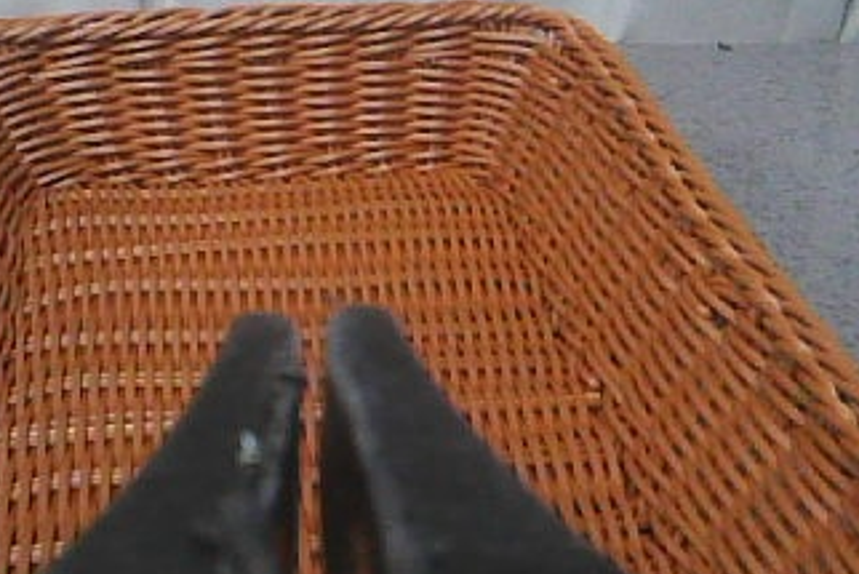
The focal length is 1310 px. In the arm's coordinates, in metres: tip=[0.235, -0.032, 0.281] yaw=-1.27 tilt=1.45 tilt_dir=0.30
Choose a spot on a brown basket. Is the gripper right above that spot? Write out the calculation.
Brown basket: at (102, 185)
Where the gripper would land: below the image
Offset right in the image ≈ -0.063 m
Offset up in the image ≈ 0.333 m
Image right, in the arm's axes = (cos(yaw), sin(yaw)) = (cos(-1.27), sin(-1.27)) = (0.296, -0.955)
Image up, in the arm's axes = (-sin(yaw), cos(yaw)) = (0.955, 0.296)
Move = offset right × image right + offset up × image up = -0.063 × (0.296, -0.955) + 0.333 × (0.955, 0.296) = (0.299, 0.159) m
New position = tip + move = (0.235, -0.032) + (0.299, 0.159) = (0.534, 0.127) m
Distance to move = √(0.299² + 0.159²) = 0.339 m
Lined up (within 0.02 m)? 0.339 ≥ 0.02, so no
